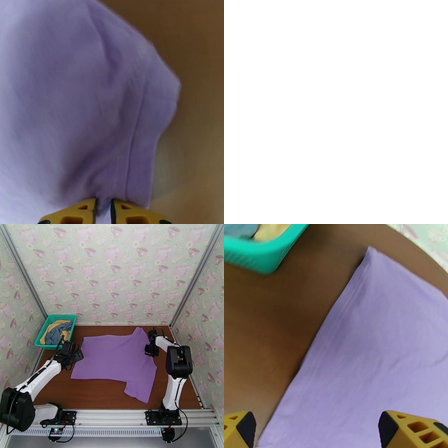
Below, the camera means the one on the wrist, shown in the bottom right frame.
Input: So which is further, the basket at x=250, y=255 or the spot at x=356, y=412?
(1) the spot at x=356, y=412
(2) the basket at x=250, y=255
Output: 1
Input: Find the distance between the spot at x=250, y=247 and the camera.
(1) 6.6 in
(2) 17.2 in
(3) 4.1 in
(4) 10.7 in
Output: 3
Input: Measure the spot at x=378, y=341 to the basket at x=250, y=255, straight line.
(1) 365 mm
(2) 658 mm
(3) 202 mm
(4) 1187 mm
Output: 3
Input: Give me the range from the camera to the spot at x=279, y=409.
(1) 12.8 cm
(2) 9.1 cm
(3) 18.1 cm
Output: 3
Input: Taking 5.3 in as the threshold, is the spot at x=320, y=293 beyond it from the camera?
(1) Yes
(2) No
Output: 1
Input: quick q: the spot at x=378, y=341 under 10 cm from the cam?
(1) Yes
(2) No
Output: 2
